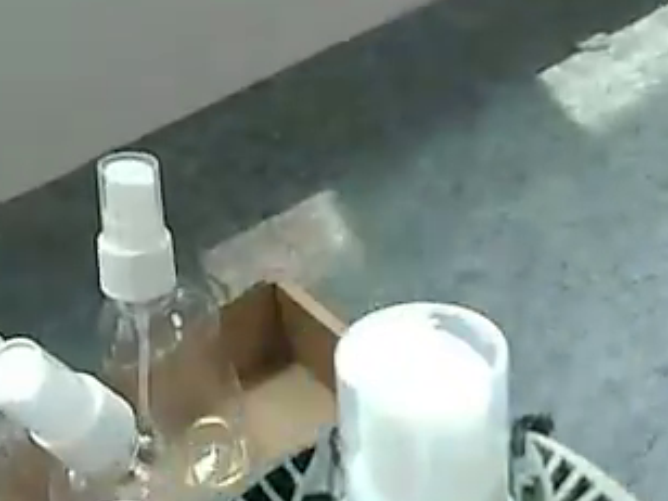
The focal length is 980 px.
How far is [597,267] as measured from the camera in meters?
0.432

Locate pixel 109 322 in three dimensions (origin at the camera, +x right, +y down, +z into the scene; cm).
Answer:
(-7.1, 2.3, 31.2)

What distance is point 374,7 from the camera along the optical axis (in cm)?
57.5

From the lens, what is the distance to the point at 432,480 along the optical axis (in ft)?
0.379

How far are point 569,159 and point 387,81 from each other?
0.116 metres

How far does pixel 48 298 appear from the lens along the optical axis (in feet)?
1.488

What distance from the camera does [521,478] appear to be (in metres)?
0.124

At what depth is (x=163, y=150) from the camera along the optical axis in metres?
0.521

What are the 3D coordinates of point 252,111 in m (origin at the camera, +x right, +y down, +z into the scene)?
(-0.044, -0.075, 0.538)

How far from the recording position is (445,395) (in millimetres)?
114

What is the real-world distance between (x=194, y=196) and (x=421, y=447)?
39.1 cm

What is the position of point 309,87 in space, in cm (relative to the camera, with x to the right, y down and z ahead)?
(-1.3, -8.9, 54.9)

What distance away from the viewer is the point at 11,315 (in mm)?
448

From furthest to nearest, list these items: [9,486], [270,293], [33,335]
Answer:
[33,335] > [270,293] > [9,486]

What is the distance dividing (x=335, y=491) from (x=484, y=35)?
477 millimetres

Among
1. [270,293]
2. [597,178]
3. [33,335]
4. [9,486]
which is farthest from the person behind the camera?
[597,178]

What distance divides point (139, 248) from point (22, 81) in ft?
0.715

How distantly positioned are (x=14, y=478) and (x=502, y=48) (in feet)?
1.184

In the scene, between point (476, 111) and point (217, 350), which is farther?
point (476, 111)

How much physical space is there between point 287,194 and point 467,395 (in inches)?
14.89

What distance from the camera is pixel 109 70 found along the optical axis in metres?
0.499

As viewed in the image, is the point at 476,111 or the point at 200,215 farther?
the point at 476,111

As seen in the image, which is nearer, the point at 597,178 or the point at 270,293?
the point at 270,293
